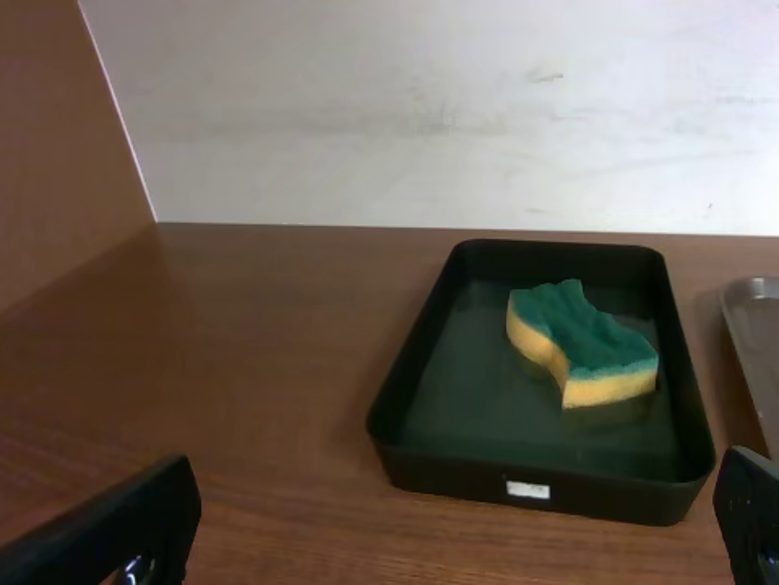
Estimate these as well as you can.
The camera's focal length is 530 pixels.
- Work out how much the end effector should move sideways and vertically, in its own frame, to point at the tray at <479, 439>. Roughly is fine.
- Go 1cm to the right and 16cm down.
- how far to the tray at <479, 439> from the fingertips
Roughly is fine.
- About 25cm from the tray at <479, 439>.
